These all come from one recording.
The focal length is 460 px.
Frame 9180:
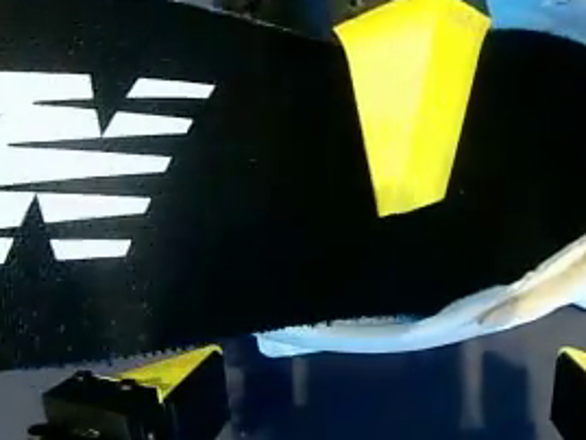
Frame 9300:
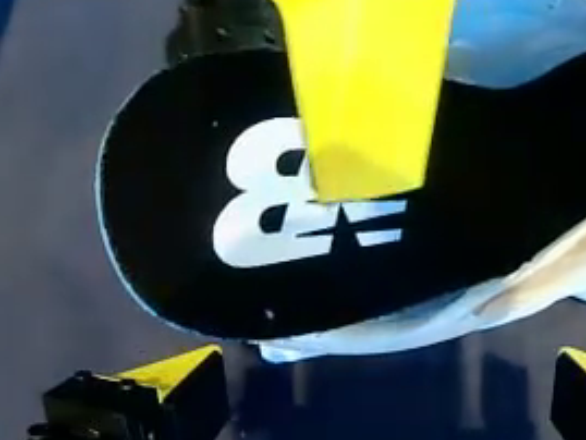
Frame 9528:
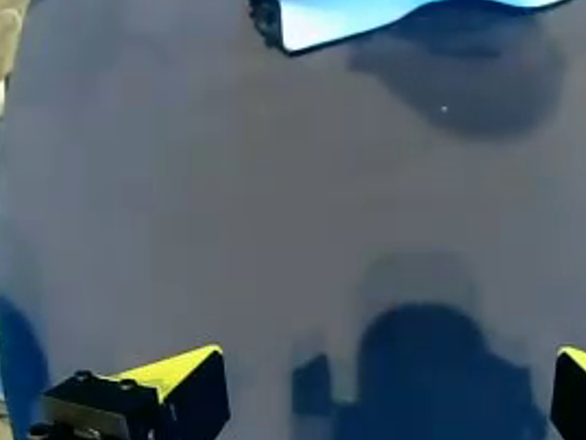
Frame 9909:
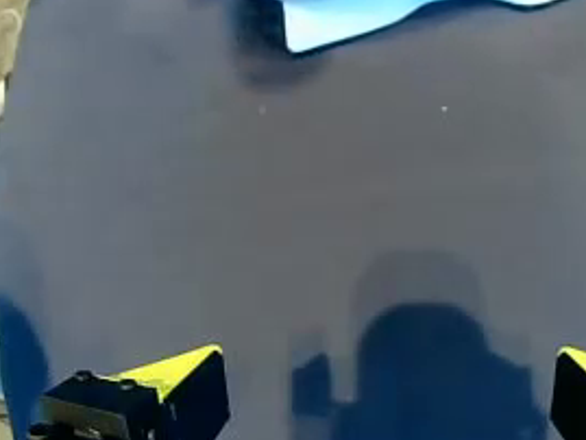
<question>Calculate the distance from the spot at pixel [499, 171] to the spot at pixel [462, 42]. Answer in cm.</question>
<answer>It comes to 8.4 cm.</answer>
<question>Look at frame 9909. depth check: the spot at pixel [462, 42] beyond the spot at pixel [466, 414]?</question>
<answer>yes</answer>
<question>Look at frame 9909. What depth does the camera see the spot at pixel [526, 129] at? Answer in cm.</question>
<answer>Looks like 23.0 cm.</answer>
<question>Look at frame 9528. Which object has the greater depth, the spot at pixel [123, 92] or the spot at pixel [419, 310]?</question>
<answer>The spot at pixel [123, 92] sits farther back.</answer>
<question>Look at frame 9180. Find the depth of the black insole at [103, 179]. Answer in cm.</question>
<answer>It's about 5.4 cm away.</answer>
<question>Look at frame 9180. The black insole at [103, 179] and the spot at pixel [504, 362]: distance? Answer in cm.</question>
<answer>Roughly 18.5 cm.</answer>
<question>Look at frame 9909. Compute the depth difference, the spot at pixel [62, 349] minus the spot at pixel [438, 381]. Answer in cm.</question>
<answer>by 6.7 cm</answer>
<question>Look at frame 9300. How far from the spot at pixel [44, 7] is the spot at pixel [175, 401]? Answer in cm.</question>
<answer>Roughly 31.3 cm.</answer>
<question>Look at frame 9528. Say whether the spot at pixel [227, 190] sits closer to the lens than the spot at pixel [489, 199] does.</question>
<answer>no</answer>
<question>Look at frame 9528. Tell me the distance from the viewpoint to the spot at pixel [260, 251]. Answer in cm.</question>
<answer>Around 26.1 cm.</answer>
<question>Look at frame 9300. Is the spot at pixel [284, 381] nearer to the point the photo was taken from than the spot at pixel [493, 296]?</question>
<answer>no</answer>
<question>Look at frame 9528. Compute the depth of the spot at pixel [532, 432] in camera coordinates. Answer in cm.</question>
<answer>The camera is 20.3 cm from the spot at pixel [532, 432].</answer>
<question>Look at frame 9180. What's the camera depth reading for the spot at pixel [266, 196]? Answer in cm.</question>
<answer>7.1 cm from the camera.</answer>
